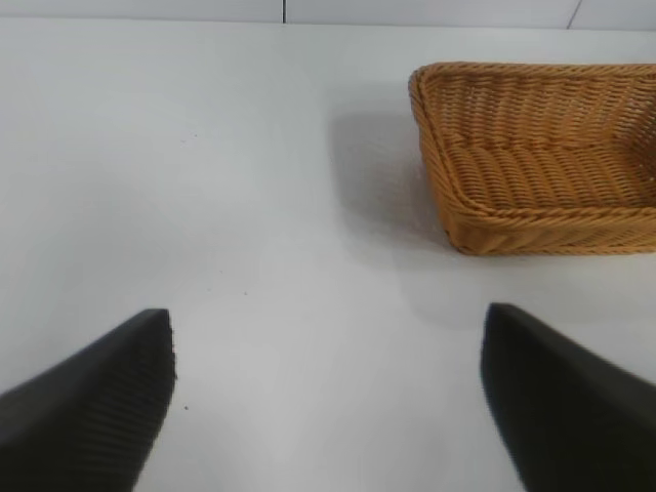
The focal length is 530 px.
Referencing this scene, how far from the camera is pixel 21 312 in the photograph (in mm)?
379

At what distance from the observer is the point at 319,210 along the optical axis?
0.46 m

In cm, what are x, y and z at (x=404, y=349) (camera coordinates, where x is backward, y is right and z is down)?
(-38.6, 5.1, 8.5)

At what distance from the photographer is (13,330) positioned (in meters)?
0.37

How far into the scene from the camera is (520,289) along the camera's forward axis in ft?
1.41

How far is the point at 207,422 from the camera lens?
341mm

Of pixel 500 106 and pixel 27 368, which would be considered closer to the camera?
pixel 27 368

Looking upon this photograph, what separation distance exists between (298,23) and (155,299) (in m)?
0.41

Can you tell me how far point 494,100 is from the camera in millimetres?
503

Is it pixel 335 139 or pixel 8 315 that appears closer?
pixel 8 315

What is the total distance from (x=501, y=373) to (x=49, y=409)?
0.09 m

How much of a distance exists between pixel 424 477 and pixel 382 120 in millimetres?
345

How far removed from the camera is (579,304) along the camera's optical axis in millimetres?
426

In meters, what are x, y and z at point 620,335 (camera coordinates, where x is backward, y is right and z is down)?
(-0.411, 0.220, 0.079)

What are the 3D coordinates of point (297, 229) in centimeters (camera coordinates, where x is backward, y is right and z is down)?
(-44.8, -3.1, -0.3)

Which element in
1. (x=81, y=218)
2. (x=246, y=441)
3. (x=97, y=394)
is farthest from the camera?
(x=81, y=218)

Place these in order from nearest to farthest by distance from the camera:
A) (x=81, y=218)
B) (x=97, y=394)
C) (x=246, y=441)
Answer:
(x=97, y=394), (x=246, y=441), (x=81, y=218)

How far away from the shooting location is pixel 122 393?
97 mm

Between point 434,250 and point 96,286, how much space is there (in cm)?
26.7

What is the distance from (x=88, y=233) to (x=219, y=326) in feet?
0.46

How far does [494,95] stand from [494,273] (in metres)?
0.17

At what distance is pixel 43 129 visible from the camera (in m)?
0.50
